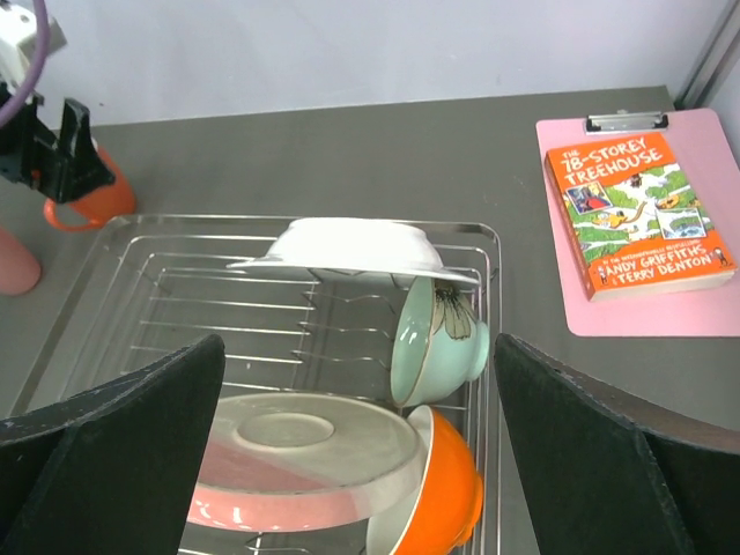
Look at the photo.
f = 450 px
fingertips to the book at pixel (x=643, y=234), forward component along the gripper's axis only? I need it in centimetres. Return JSON.
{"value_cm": 25.9}

Estimate the left/right move needed to align the gripper with the book at pixel (x=643, y=234). I need it in centimetres. Return JSON. Count right as positive.
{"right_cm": 29.1}

Is the orange bowl at pixel (x=435, y=519) right of the gripper or left of it? Return JSON.
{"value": "right"}

